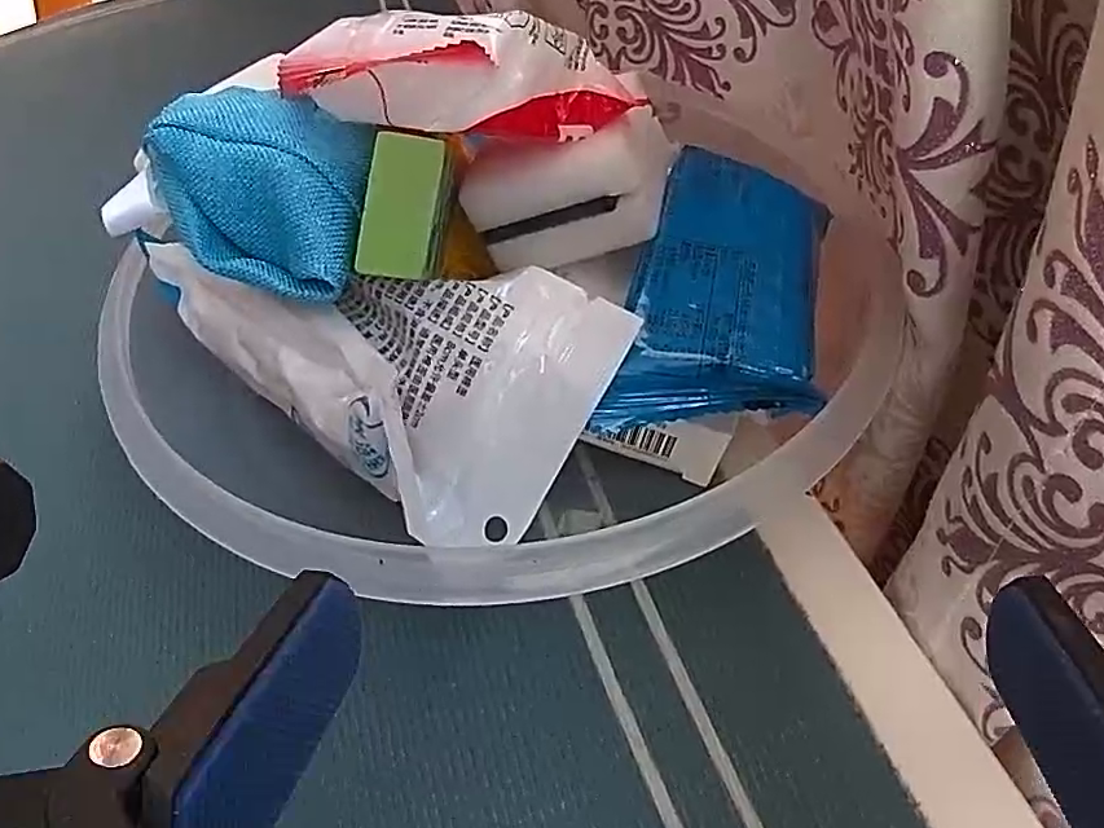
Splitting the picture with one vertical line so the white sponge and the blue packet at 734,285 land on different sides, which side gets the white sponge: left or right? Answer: left
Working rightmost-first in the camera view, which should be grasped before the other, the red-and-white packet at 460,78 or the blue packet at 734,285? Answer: the blue packet
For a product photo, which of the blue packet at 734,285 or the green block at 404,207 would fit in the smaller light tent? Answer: the green block
